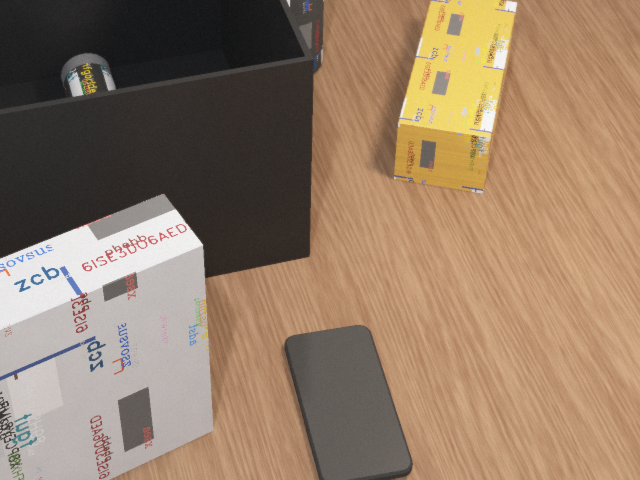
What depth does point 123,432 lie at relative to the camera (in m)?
1.06

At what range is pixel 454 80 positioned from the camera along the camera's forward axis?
4.322 ft

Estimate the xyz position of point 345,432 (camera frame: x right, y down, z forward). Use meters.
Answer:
(0.020, 0.149, 1.119)

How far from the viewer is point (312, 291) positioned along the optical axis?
1230 mm

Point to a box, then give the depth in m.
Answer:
[455, 94], 1.304 m

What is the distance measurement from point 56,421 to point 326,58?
1.855 ft

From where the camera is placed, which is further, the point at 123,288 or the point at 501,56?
the point at 501,56

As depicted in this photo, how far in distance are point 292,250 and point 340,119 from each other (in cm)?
19.0

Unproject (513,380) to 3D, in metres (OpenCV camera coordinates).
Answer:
(0.156, 0.114, 1.168)

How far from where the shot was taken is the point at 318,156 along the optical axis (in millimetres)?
1346

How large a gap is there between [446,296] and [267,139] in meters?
0.21

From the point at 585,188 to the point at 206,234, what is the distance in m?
0.36

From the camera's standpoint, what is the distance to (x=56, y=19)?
1365 millimetres

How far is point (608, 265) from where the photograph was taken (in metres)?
1.26

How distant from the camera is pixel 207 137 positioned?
1.12 metres

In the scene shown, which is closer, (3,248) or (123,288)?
(123,288)

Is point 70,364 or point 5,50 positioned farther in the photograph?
point 5,50

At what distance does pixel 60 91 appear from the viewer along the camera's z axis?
4.588 feet
